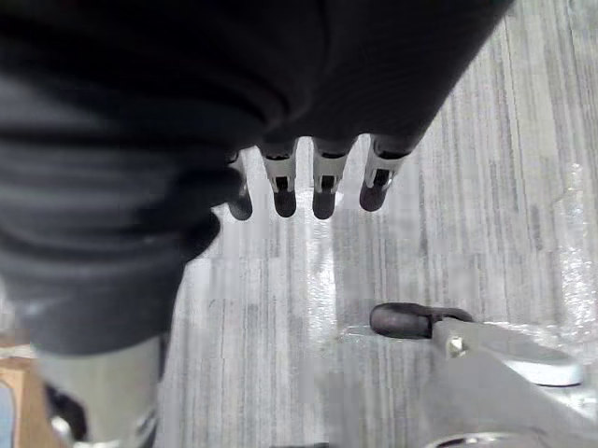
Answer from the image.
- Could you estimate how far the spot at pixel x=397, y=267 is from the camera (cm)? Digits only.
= 59.3
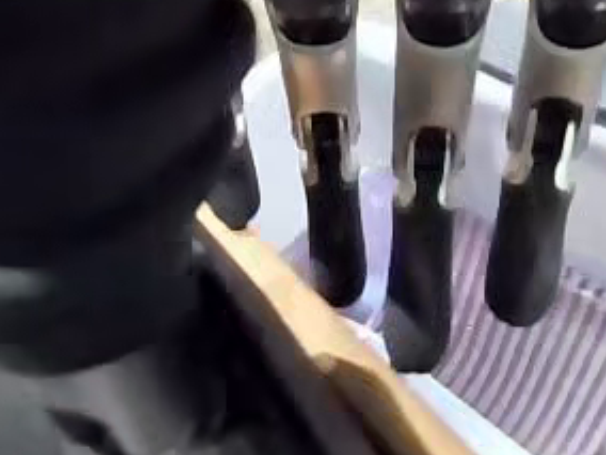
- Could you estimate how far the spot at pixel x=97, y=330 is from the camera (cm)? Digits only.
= 8.1
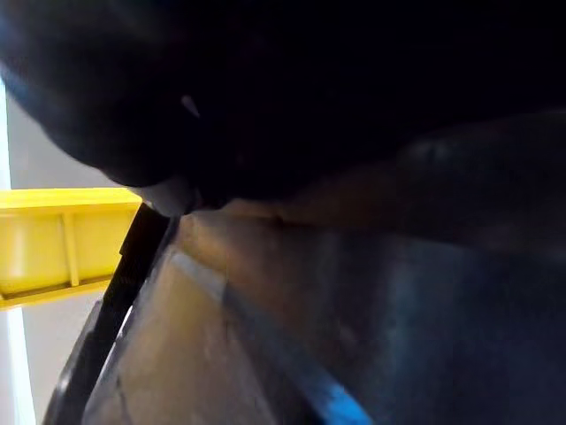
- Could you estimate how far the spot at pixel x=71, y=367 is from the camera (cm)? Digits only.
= 17.4
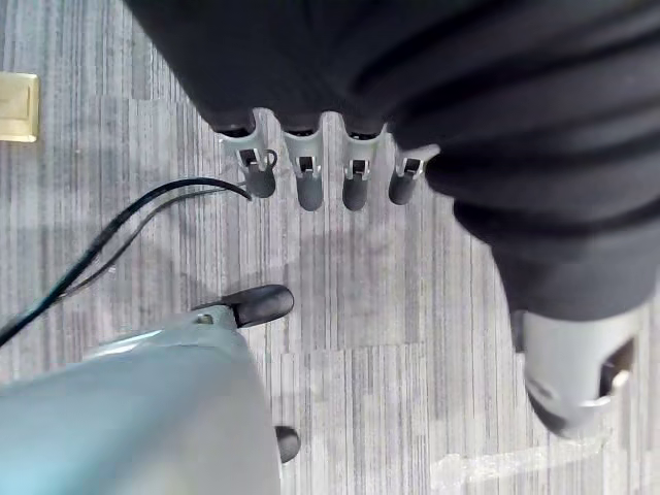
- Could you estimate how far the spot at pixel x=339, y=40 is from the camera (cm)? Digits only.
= 6.0
